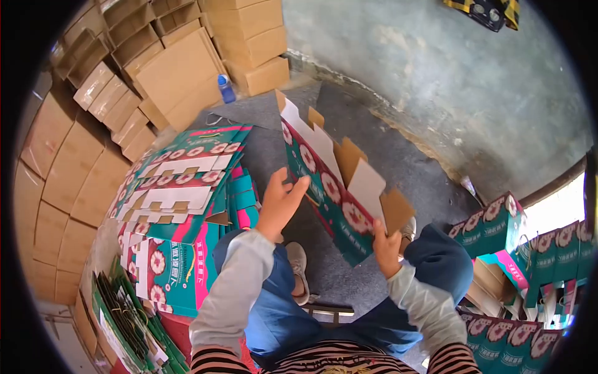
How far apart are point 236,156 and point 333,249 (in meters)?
0.536

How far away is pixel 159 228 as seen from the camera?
0.481 m

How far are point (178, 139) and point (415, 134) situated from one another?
131.7cm

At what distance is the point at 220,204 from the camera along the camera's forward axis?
1.787ft

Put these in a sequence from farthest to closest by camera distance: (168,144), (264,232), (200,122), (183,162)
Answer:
(200,122) > (168,144) > (183,162) > (264,232)

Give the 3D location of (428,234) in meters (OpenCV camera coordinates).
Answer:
(0.403, 0.130, 0.533)

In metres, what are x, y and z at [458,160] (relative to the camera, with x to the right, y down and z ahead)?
(0.846, -0.196, 0.803)

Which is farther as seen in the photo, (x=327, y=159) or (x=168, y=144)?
(x=168, y=144)

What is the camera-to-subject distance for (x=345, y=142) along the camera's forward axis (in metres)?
0.363

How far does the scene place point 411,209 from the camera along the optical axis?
282 mm

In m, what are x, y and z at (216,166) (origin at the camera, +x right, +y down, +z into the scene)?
(-0.327, -0.106, 0.636)

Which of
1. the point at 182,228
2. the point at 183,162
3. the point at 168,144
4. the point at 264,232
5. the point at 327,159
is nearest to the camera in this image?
the point at 264,232

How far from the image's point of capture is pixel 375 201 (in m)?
0.339

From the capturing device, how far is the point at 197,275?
1.620 feet

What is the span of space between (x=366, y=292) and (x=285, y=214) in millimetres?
593

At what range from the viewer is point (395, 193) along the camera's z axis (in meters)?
0.303

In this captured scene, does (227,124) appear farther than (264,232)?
Yes

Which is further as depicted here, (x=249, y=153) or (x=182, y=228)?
(x=249, y=153)

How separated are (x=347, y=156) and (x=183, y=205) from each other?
19.60 inches

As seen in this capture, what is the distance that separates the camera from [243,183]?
29.80 inches

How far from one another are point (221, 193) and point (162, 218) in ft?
0.742

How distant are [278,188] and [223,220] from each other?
1.124 feet

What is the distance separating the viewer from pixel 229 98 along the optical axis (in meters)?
0.956
